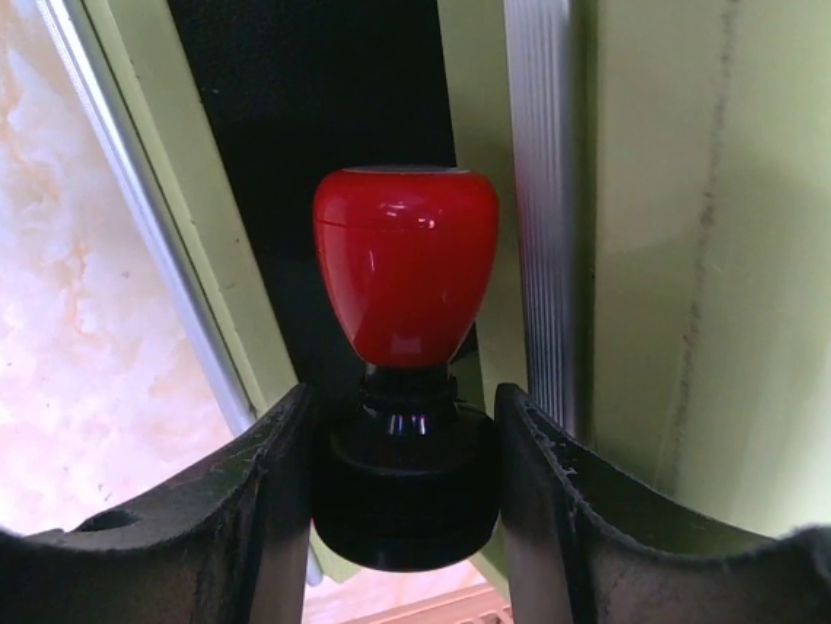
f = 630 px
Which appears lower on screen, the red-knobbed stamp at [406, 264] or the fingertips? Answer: The fingertips.
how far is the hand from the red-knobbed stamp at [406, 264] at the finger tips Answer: Approx. 4.7 cm.
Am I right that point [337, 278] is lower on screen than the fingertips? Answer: No.
